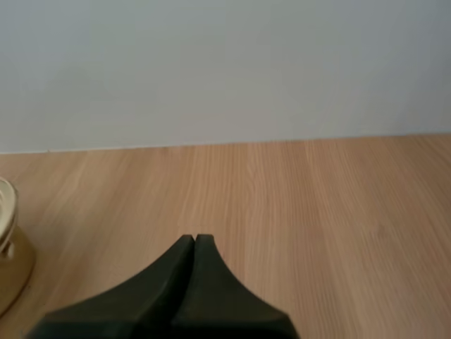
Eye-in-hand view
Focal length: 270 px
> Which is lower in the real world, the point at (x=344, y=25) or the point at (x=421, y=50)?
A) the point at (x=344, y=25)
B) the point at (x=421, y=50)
B) the point at (x=421, y=50)
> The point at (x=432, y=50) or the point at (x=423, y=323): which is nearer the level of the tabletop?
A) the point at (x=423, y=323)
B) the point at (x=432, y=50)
A) the point at (x=423, y=323)
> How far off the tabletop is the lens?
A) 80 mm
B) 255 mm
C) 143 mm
B) 255 mm
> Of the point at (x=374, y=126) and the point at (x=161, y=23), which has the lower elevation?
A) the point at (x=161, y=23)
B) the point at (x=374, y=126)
B) the point at (x=374, y=126)
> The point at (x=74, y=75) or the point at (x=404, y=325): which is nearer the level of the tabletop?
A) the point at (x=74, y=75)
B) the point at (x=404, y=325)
B) the point at (x=404, y=325)
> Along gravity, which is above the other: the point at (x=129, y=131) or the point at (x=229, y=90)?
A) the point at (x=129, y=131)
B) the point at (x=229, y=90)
B) the point at (x=229, y=90)
